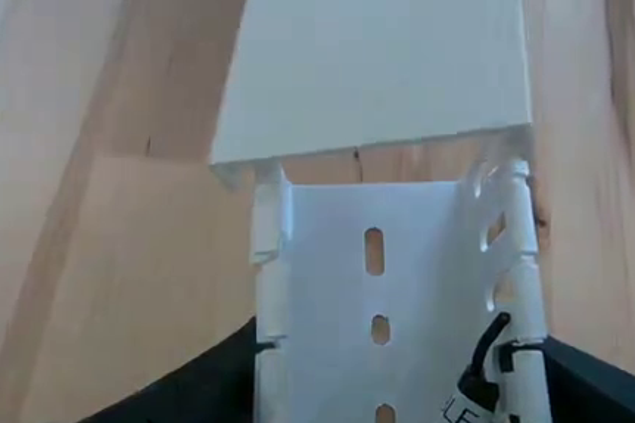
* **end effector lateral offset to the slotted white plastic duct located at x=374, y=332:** left: 3 mm
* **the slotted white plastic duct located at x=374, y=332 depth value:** 104 mm
